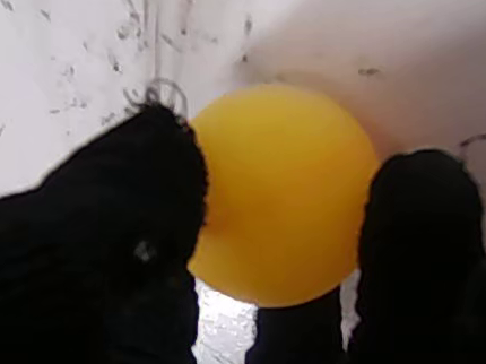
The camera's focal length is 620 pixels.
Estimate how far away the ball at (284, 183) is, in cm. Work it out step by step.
Actual size ≈ 4.1 cm
Opposite edges: (283, 305), (285, 86)
Apparent size = √((285 − 283)² + (305 − 86)²) = 219 px
Distance from the camera = focal length × actual size ÷ apparent size = 620 × 4.1 ÷ 219 = 11.6 cm
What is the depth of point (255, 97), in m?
0.112
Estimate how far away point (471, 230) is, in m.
0.097
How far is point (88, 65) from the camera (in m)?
0.149
